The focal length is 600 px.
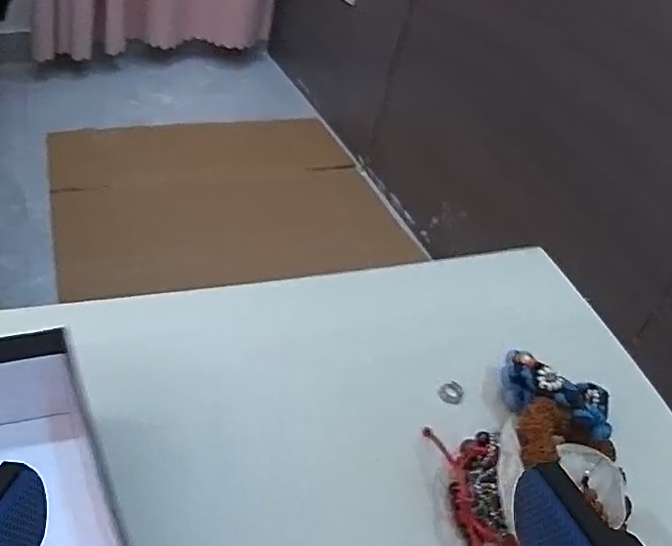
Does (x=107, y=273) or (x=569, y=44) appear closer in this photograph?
(x=569, y=44)

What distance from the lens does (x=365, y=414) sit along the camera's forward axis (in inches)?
12.00

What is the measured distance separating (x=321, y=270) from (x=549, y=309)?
2.293 ft

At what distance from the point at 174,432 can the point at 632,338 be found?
68.9 centimetres

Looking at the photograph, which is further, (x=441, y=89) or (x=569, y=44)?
(x=441, y=89)

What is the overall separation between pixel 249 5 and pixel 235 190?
2.267 feet

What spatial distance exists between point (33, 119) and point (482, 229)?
3.410ft

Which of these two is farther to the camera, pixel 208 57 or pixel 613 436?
pixel 208 57

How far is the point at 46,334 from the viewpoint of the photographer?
224 millimetres

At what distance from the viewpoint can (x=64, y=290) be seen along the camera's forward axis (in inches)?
35.68

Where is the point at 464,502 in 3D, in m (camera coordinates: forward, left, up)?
(0.258, -0.061, -0.104)

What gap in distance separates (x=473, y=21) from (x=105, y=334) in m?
0.891

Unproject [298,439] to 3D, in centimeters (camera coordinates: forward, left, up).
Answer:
(28.5, 1.8, -8.1)

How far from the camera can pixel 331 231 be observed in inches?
45.95

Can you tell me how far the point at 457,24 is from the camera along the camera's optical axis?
1007mm

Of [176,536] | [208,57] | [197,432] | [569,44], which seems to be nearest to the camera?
[176,536]

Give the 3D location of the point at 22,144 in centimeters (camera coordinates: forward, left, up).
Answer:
(118.7, 68.8, 29.5)

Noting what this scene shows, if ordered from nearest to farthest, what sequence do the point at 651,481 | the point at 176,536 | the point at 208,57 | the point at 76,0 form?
the point at 176,536, the point at 651,481, the point at 76,0, the point at 208,57

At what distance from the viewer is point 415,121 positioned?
3.812 ft

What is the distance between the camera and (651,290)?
2.372 ft

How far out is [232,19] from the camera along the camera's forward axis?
62.64 inches

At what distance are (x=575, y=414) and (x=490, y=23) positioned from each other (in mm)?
820

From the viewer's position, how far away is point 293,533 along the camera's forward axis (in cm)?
24.7
